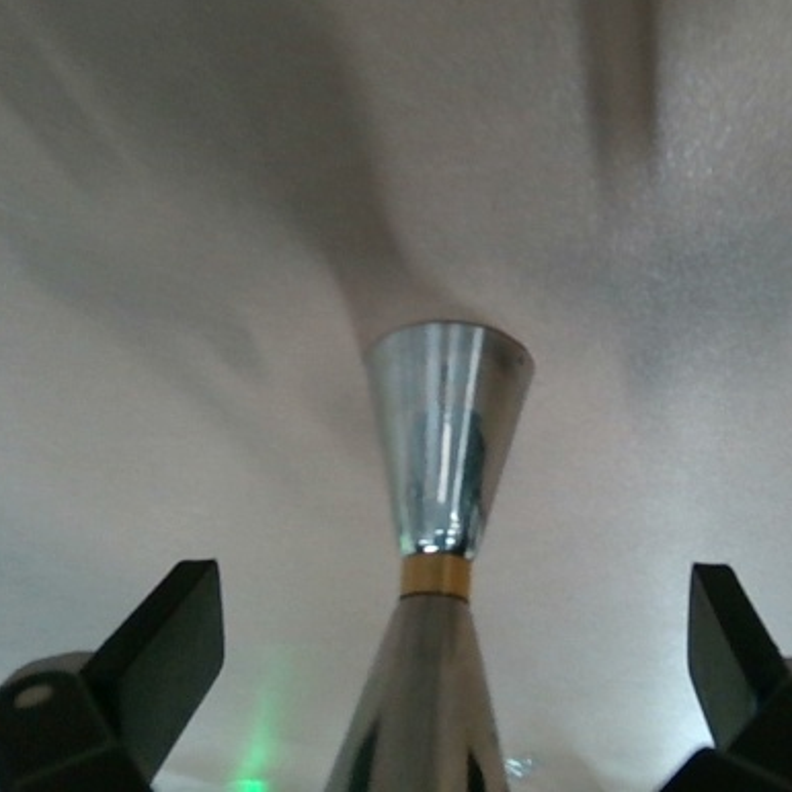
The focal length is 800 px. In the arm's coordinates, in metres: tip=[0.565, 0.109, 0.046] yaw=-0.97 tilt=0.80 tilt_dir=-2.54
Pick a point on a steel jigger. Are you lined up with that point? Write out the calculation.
Steel jigger: pixel (442, 460)
Where the gripper would land, going straight down: (461, 389)
Error right in the image ≈ -0.003 m
Error up in the image ≈ 0.014 m (as if seen from straight overhead; perspective puts the point's pixel below the landing spot)
Image right, in the arm's axes = (cos(yaw), sin(yaw)) = (cos(-0.97), sin(-0.97)) = (0.565, -0.825)
Image up, in the arm's axes = (-sin(yaw), cos(yaw)) = (0.825, 0.565)
Move = error right × image right + error up × image up = -0.003 × (0.565, -0.825) + 0.014 × (0.825, 0.565) = (0.010, 0.010) m
Target = tip + move = (0.565, 0.109) + (0.010, 0.010) = (0.575, 0.119) m
Length of the move = √(0.010² + 0.010²) = 0.014 m
Lined up (within 0.02 m)? 0.014 < 0.02, so yes
